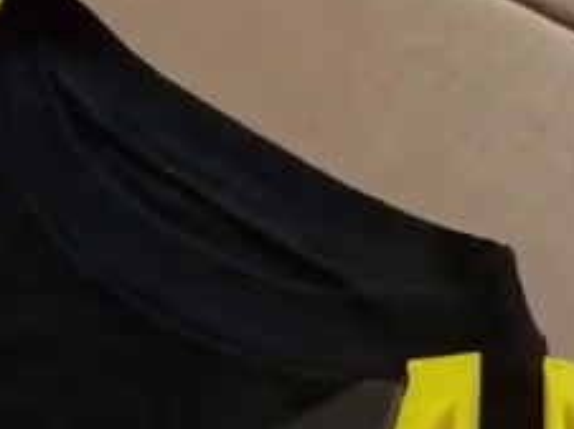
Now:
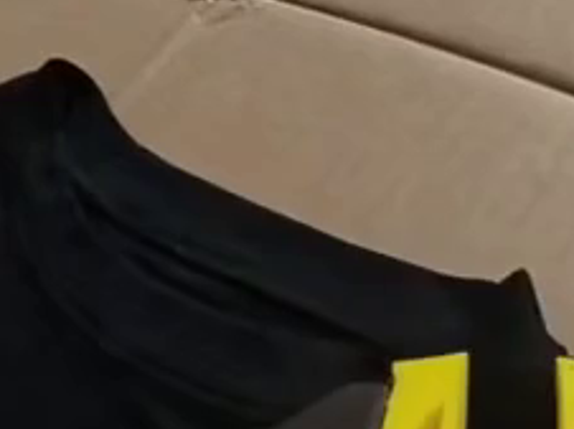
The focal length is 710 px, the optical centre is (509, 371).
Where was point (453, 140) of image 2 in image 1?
[455, 71]
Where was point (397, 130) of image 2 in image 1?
[399, 54]
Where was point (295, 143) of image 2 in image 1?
[294, 57]
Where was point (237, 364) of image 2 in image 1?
[212, 279]
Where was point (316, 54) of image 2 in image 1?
out of view
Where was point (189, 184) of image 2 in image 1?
[182, 89]
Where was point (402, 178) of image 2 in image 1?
[398, 105]
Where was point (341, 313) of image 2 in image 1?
[321, 238]
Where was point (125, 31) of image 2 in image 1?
out of view
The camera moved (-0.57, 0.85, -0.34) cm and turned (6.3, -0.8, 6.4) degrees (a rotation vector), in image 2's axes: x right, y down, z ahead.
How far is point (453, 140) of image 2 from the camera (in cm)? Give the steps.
In image 1: (455, 71)
Lens distortion: too large to triangulate
Depth ≈ 27.9 cm
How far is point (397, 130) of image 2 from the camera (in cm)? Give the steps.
In image 1: (399, 54)
Lens distortion: too large to triangulate
Depth ≈ 28.4 cm
